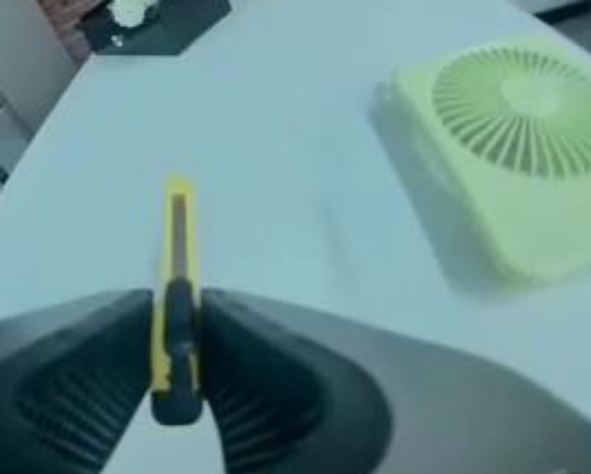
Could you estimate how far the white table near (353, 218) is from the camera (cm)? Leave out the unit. 21.6
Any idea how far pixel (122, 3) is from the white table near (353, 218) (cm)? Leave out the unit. 39.1
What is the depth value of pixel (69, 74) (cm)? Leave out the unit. 97.2
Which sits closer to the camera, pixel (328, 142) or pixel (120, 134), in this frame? pixel (328, 142)
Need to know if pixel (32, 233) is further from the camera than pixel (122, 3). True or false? false
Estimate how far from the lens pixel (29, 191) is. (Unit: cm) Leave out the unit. 28.4
